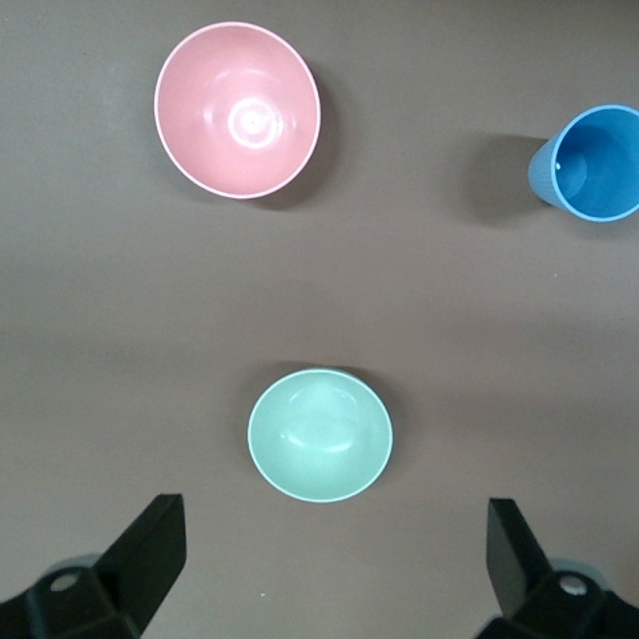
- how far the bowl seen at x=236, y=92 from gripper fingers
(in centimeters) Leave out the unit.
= 40.3
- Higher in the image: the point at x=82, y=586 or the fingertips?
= the fingertips
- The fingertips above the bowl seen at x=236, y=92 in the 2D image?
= no
